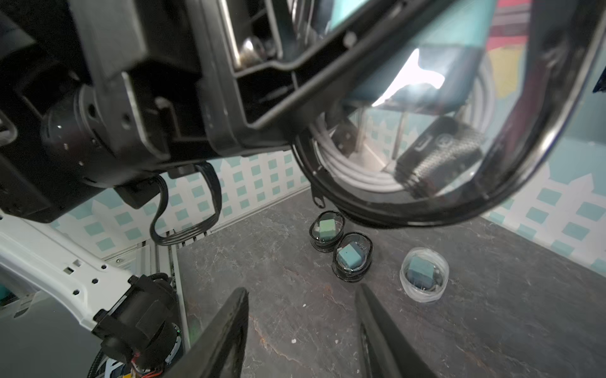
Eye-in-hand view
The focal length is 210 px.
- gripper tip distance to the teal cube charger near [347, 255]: 394 millimeters
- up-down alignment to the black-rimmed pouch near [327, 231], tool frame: 241 millimeters down
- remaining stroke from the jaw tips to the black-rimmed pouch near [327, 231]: 353 millimeters
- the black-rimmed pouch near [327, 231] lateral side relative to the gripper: Right
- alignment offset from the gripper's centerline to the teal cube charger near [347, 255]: 105 millimeters right, 250 millimeters down
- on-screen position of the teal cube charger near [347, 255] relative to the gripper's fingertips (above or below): Above
